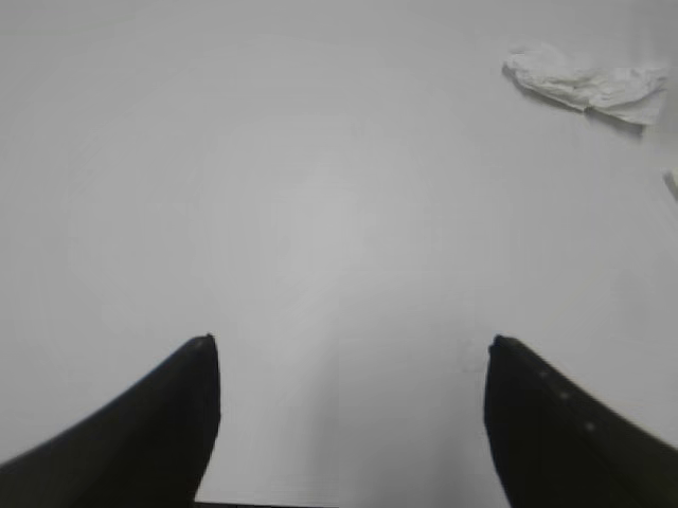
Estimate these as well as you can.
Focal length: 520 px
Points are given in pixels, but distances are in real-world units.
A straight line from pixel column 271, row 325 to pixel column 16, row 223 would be 0.187 m long.
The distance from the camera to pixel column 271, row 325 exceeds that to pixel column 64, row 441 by 0.257 m.
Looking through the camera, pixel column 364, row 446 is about 0.317 m away.
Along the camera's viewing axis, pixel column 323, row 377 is 0.326 m out.
